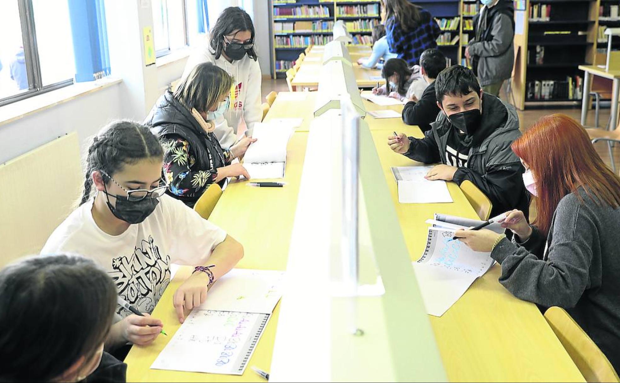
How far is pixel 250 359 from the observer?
4.51 feet

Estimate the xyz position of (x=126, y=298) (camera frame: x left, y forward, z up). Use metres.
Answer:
(0.50, 1.65, -0.29)

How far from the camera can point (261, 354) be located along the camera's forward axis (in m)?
1.40

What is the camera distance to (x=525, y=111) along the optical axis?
324 inches

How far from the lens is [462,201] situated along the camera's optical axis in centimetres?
246

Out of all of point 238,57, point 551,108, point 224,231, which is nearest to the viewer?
point 224,231

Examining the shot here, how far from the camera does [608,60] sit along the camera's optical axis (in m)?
6.29

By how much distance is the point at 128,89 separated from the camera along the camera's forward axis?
452 cm

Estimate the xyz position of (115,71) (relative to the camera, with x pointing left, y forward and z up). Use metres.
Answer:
(1.43, 4.45, 0.88)

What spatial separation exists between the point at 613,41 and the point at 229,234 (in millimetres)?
8217

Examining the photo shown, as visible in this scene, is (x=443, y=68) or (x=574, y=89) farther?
(x=574, y=89)

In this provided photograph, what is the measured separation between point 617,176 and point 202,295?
4.07ft

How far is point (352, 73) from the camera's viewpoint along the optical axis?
9.20ft

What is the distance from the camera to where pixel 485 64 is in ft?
20.8

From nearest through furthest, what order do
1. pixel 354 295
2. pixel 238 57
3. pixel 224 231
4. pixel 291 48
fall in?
pixel 354 295 → pixel 224 231 → pixel 238 57 → pixel 291 48

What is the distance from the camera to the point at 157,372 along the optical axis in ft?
4.40

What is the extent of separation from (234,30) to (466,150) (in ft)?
5.08

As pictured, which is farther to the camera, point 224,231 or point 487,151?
point 487,151

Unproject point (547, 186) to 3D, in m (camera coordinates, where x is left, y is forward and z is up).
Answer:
(-0.69, 1.77, 0.02)

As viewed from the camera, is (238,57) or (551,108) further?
(551,108)

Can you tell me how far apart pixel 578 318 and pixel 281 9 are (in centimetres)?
1041

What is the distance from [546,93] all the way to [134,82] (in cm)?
613

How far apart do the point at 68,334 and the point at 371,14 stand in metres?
11.0
